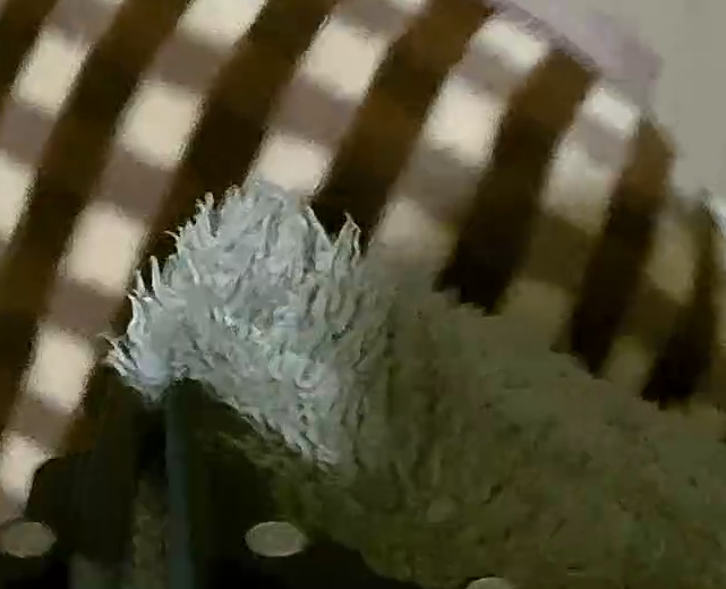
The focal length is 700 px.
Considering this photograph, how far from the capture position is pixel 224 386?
0.12 m

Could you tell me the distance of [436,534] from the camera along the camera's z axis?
4.82 inches

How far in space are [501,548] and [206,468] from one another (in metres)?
0.06

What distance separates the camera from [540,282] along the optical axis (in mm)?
154

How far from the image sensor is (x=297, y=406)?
12.4 cm

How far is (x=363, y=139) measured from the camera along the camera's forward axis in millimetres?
155

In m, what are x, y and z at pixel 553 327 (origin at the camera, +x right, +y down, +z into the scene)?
(0.043, 0.008, 0.154)

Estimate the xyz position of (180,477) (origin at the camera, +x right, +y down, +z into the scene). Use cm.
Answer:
(-2.5, 2.7, 9.7)

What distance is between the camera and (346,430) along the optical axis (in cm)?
12.4

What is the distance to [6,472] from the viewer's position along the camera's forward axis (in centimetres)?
18.2

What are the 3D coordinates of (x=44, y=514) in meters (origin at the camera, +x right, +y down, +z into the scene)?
(-0.042, 0.032, 0.086)

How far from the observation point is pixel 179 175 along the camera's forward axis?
0.16 metres

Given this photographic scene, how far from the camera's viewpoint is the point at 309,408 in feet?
0.41
